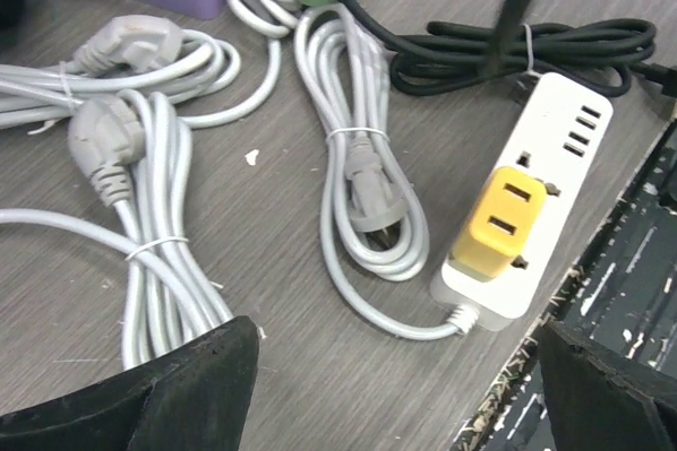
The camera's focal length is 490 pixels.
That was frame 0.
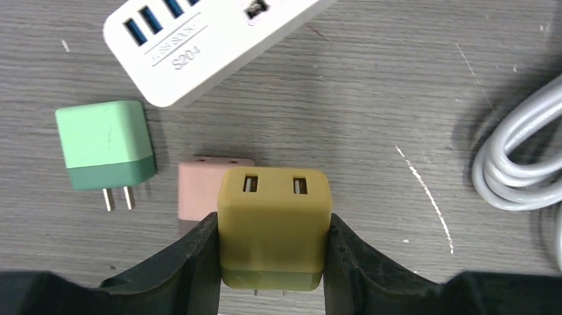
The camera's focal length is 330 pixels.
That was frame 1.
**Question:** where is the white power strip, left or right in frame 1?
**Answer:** Left.

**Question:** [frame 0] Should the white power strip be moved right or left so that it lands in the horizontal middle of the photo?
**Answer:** Left.

